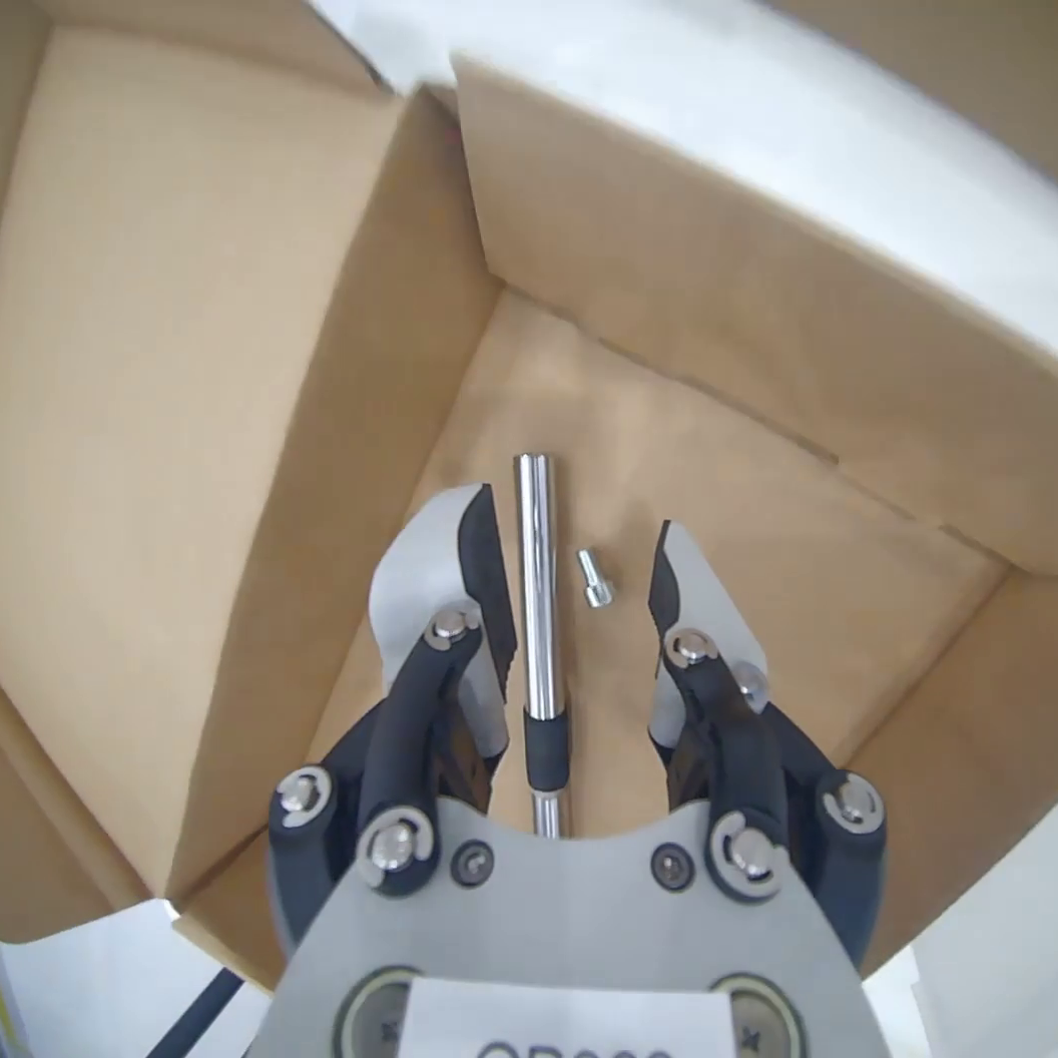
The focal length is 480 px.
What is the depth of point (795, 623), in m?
0.17
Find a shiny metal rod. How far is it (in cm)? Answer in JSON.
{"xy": [537, 538], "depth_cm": 17.6}
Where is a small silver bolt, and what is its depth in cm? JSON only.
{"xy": [599, 593], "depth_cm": 17.7}
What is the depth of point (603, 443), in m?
0.17
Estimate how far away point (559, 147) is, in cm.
10.2
